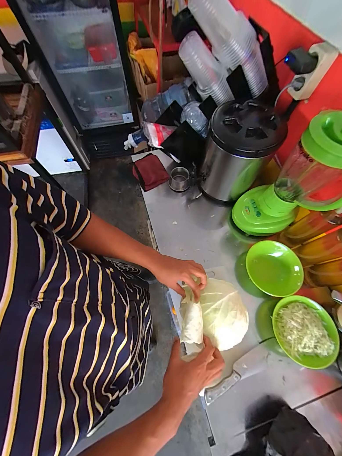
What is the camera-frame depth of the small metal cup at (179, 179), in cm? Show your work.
Edges: (179, 166), (179, 192)
Real size across the view ≈ 11.2 cm
Size in pixels = 192 - 166 = 26 px
Focal length ≈ 170 px
Distance = focal length * real size / size in pixels = 170 * 11.2 / 26 = 73.2 cm
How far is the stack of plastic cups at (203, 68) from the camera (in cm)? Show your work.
Edges: (187, 34), (223, 103)
Real size across the view ≈ 23.3 cm
Size in pixels = sqrt((223 - 187)^2 + (103 - 34)^2) = 78 px
Distance = focal length * real size / size in pixels = 170 * 23.3 / 78 = 50.8 cm
